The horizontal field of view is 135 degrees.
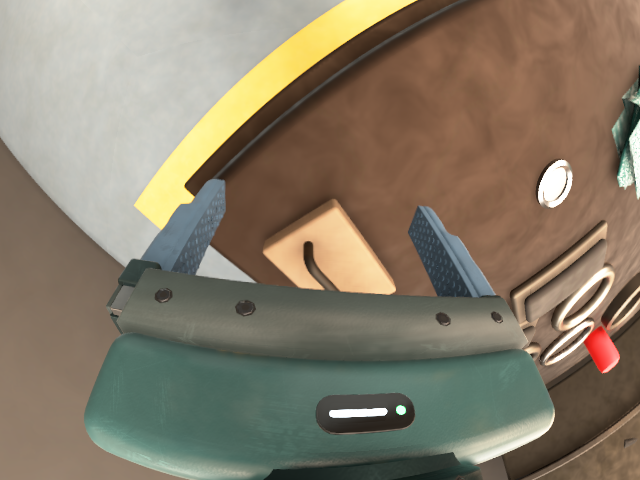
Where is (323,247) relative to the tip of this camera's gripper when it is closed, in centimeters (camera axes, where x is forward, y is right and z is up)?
(11.5, 0.2, -2.6)

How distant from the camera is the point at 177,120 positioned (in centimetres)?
88.4

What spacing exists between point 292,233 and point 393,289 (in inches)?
5.53

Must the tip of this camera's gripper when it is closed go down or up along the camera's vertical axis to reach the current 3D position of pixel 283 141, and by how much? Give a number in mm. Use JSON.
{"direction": "up", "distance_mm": 67}

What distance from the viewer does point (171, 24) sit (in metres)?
0.655

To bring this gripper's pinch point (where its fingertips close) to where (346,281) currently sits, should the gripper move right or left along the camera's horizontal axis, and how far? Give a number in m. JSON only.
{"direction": "right", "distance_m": 0.028}

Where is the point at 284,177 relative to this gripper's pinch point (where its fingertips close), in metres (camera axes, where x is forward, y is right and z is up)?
(0.093, -0.034, 0.039)

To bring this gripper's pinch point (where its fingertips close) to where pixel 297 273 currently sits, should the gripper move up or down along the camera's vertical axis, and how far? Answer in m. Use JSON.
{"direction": "down", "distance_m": 0.055}

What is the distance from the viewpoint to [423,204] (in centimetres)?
26.7

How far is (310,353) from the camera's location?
5.2 cm

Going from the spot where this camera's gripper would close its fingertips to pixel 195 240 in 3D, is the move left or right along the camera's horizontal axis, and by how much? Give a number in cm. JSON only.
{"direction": "left", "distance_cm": 5.2}

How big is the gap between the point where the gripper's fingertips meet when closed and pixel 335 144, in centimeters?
10.1

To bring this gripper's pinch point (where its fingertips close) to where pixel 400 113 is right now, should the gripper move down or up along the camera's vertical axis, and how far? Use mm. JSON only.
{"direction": "up", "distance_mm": 92}

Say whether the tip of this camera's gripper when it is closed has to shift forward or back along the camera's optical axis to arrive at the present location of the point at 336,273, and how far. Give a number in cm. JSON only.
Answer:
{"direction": "forward", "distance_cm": 13.6}

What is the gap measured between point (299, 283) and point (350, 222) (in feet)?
0.293

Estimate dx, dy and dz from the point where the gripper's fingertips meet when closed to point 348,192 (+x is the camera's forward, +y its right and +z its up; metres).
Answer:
(0.105, 0.026, 0.027)

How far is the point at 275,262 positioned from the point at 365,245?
0.307 ft

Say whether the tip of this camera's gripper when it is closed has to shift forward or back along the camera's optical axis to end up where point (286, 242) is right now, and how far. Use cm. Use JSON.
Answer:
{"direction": "forward", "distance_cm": 10.9}

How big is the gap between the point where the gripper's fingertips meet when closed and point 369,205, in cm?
12.5

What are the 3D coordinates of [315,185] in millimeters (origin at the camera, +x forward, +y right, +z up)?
(251, -4, 51)
